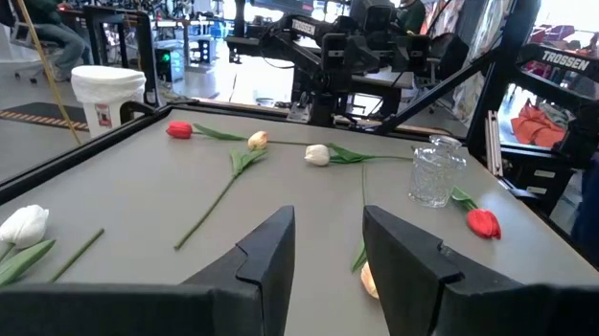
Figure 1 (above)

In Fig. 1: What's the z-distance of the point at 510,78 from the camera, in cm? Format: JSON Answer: {"estimate_cm": 65.5}
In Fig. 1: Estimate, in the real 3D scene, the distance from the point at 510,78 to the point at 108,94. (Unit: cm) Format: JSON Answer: {"estimate_cm": 224.6}
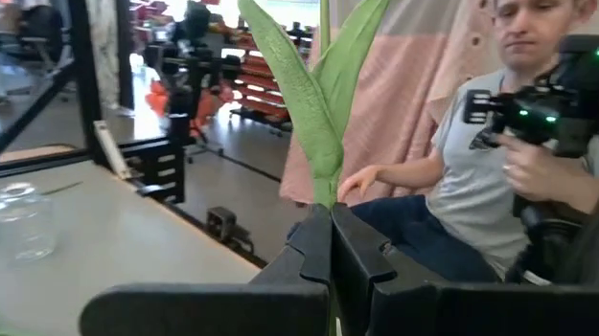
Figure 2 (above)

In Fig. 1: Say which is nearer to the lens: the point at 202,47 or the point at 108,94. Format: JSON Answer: {"estimate": "point at 108,94"}
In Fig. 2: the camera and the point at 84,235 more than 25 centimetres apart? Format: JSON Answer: {"estimate": true}
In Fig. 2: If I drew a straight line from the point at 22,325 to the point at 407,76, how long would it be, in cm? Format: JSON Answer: {"estimate_cm": 182.2}
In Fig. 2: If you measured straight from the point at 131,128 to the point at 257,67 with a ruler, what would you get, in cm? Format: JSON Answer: {"estimate_cm": 154.8}
